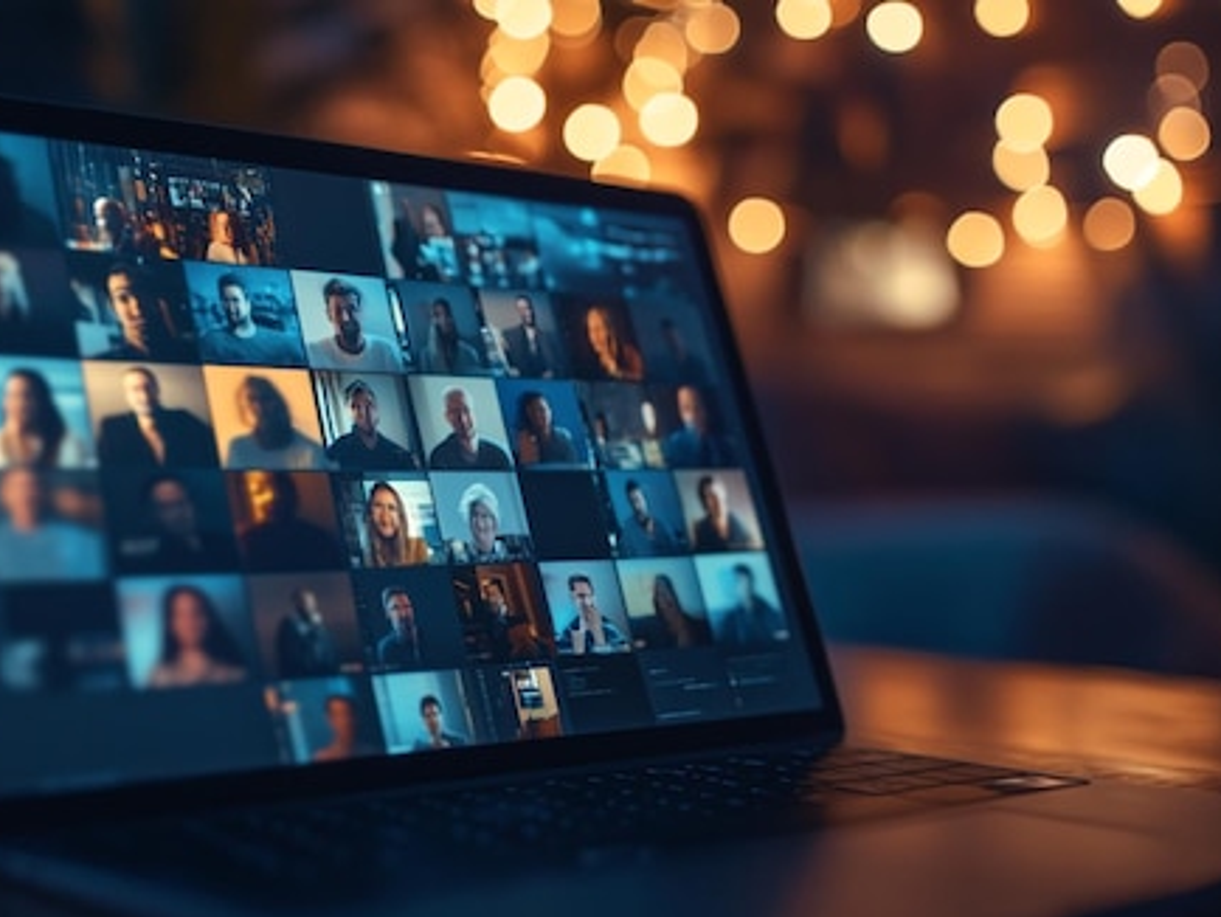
what is the distance from camera to the spot at pixel (724, 398) minus the distance to the laptop keyboard at (569, 817)
Answer in mm. Number only.
=> 241
Guess how far the laptop lid is from the lens. Answer in mm. Number only.
=> 845
Give me the depth of the spot at pixel (195, 763). Answer in mm. Number only.
=> 773
What's the depth of the spot at pixel (308, 707) in this frame? Answer in mm. Number only.
=> 805
